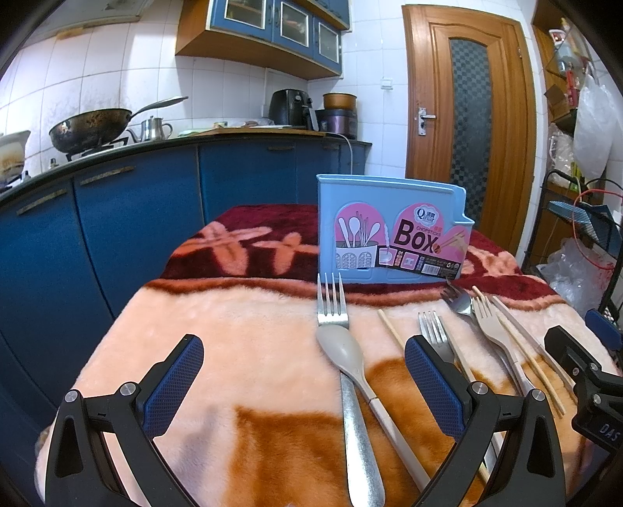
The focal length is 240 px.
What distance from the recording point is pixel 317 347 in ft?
0.573

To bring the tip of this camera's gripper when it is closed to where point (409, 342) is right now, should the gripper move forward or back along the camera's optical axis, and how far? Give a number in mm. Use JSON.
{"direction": "back", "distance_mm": 26}

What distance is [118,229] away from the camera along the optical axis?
0.477 meters

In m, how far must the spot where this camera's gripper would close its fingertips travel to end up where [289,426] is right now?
0.060

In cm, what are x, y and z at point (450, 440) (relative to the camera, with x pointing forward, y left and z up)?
(9.7, -8.7, -10.4)

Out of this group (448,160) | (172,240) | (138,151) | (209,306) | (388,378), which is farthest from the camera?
(448,160)

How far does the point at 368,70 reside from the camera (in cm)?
120.9

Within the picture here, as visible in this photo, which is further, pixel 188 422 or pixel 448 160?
pixel 448 160

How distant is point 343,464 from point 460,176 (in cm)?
154.7

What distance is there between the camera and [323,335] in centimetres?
18.0

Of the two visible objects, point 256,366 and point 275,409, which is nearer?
point 275,409

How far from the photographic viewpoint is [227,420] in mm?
118

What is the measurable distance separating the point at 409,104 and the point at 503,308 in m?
1.488

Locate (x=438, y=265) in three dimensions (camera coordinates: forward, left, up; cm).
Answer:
(25.2, -15.5, 0.1)

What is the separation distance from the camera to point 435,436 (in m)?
0.102

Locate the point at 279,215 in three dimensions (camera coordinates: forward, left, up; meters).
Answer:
(0.466, 0.052, 0.101)

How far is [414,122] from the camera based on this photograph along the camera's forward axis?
1.166 meters

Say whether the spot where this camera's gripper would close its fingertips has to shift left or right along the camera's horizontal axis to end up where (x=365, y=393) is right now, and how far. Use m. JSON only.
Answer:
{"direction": "right", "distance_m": 0.037}

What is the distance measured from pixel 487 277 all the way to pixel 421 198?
0.159 m

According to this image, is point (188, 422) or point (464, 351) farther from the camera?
point (464, 351)

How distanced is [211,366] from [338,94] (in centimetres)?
159.5

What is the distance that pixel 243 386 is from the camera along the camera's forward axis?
14.2 cm

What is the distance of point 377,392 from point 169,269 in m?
0.281

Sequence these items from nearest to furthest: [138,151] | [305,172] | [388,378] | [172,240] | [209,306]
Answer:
[388,378] < [209,306] < [138,151] < [172,240] < [305,172]

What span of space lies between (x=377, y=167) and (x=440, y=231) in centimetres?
147.7

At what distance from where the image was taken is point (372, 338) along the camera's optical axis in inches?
7.17

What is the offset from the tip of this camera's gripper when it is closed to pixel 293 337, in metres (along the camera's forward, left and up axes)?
(0.052, 0.010, -0.021)
